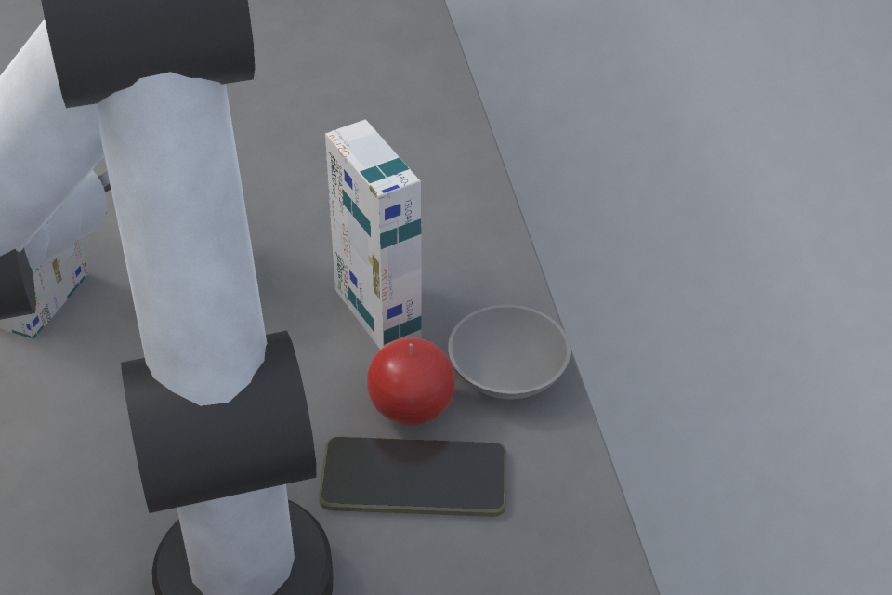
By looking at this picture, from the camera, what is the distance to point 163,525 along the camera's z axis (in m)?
1.044

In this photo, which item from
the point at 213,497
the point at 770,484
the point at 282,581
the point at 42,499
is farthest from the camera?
the point at 770,484

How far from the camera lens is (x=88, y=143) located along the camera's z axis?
793mm

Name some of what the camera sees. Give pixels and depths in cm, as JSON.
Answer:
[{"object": "bowl", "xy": [508, 350], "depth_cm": 117.2}]

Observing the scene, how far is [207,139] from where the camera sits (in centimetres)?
77.3

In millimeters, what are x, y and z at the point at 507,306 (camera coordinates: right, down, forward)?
(53, 8, 1173)

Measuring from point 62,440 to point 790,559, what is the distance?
1.076 meters

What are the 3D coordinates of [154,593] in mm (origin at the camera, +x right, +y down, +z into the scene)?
(-213, 216, 1001)

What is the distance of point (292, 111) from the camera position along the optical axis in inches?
55.84

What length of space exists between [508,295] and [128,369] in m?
0.461

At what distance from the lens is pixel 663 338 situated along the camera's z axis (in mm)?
2108

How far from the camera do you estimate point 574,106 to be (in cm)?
253.1

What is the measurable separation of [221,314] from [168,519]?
29.8 cm

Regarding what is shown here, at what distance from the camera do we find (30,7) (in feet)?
5.090

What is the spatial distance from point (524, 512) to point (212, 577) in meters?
0.252

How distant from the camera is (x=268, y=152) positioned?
1.369 m

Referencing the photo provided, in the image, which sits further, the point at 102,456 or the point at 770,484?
the point at 770,484

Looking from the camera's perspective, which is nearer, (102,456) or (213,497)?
(213,497)
